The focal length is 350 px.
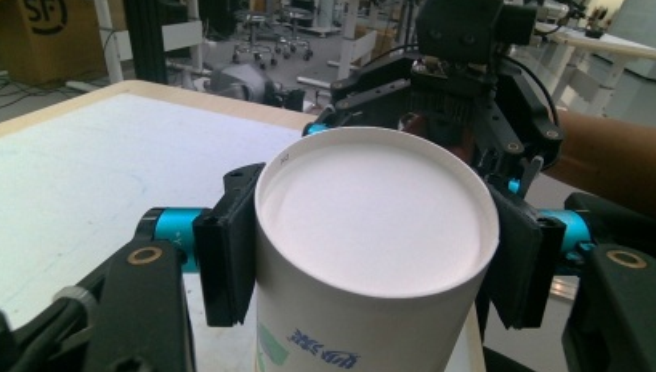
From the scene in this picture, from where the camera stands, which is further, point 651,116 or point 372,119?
point 651,116

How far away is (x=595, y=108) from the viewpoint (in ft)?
7.730

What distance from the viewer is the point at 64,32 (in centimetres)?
206.3

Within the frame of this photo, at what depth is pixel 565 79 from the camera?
3176 millimetres

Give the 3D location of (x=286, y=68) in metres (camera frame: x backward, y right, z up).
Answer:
(-3.124, -0.374, 1.058)

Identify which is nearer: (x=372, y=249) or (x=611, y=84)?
(x=372, y=249)

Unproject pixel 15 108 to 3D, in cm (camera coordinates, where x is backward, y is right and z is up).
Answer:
(-181.8, -163.4, 40.6)

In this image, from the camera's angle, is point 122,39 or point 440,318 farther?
point 122,39

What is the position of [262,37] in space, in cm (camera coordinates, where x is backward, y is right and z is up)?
(-395.2, -74.7, 168.7)

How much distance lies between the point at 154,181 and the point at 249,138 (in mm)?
143

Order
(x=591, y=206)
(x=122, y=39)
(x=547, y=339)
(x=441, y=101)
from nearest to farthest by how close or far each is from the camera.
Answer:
(x=441, y=101), (x=591, y=206), (x=547, y=339), (x=122, y=39)

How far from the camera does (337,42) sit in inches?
174.94

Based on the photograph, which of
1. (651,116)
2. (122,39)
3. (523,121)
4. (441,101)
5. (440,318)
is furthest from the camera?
(651,116)

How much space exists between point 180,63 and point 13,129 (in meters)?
2.504

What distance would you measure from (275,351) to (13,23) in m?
2.634

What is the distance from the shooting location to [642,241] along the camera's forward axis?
0.297m

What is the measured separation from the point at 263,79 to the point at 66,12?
1237 mm

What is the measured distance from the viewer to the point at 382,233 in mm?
81

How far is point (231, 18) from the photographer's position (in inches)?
154.37

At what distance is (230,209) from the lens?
0.078 metres

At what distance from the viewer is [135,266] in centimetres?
6.4

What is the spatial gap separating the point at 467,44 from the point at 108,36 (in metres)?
2.227

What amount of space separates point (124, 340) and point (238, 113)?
53.4 centimetres
